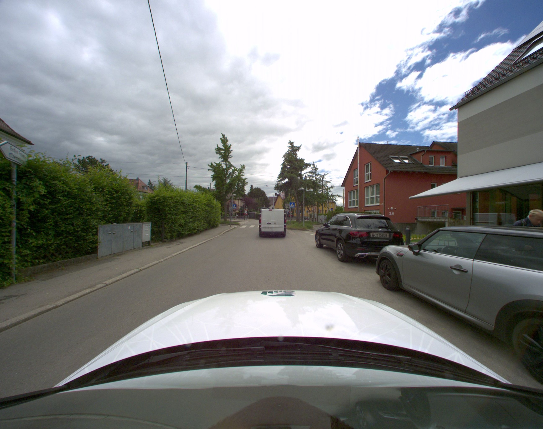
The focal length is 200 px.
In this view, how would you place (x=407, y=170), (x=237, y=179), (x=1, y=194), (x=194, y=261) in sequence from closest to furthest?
(x=1, y=194) < (x=194, y=261) < (x=407, y=170) < (x=237, y=179)

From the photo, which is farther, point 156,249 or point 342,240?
point 156,249

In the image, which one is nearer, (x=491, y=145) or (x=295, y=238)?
(x=491, y=145)

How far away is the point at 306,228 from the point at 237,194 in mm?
15742

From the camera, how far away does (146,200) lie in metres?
11.0

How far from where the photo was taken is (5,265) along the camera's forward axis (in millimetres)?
4384

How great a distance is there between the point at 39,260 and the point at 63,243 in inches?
26.8

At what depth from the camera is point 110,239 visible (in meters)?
7.26

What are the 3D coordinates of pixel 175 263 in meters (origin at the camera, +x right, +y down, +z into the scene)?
(-3.30, 1.63, 6.71)

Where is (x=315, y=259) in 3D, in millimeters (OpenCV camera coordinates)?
(1390, 1585, 7101)

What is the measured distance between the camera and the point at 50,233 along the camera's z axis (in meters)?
5.31

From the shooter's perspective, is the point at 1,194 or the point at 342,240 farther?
the point at 342,240

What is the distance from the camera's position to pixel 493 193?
9410mm

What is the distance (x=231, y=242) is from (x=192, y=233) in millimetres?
5085

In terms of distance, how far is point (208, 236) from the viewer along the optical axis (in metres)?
14.3

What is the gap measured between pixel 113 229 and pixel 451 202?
26699 millimetres

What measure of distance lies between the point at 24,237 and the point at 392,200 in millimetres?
22847

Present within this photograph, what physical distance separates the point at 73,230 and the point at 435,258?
877 centimetres

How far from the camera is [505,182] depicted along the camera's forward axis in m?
6.02

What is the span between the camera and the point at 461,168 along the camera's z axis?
10113mm

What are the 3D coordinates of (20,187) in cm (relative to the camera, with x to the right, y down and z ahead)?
(-567, -57, 451)

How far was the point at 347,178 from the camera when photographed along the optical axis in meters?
28.1

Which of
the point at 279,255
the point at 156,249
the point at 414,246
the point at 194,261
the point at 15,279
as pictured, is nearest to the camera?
the point at 414,246
